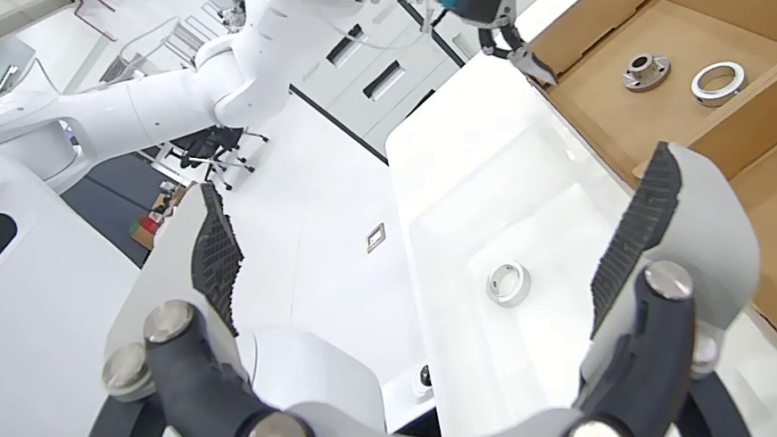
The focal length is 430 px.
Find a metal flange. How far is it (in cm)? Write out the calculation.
Location: (646, 69)
Endpoints: (622, 80), (669, 64)
Span in pixels = √((669 − 622)² + (80 − 64)²) = 50 px
True span ≈ 5.5 cm
Depth = focal length × true span / span in pixels = 430 × 5.5 / 50 = 47.3 cm
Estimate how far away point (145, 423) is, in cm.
7.2
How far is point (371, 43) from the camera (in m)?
1.067
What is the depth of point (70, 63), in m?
5.270
